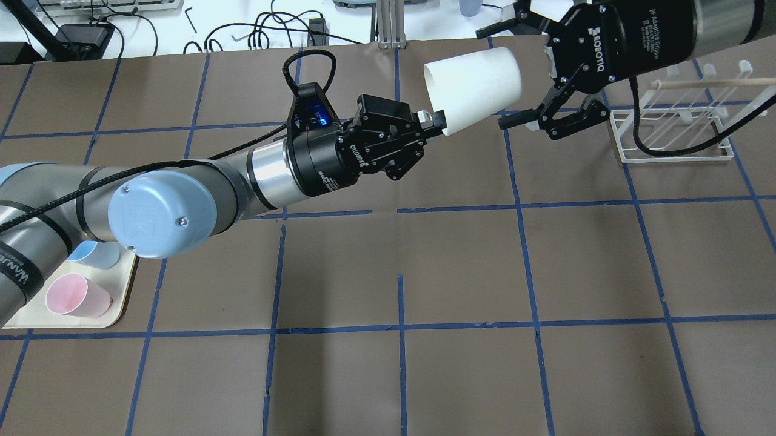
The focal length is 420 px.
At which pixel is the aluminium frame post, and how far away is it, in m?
(391, 13), 0.972 m
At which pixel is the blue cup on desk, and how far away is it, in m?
(468, 8), 1.178 m
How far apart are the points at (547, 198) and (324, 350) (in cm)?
53.7
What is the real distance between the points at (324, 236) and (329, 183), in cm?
40.8
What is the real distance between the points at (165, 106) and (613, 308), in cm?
108.7
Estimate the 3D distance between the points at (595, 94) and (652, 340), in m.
0.54
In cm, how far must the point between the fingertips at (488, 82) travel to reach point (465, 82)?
3.9
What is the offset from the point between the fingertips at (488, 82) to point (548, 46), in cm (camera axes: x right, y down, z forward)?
5.0, -2.5, -2.8
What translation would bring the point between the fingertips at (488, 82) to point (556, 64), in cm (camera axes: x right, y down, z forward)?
5.9, -0.9, -2.4
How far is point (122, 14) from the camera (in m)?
1.30
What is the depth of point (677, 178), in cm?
87.7
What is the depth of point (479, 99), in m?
0.41
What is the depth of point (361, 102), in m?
0.43
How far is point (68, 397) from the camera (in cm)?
76.7
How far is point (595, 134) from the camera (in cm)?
94.0
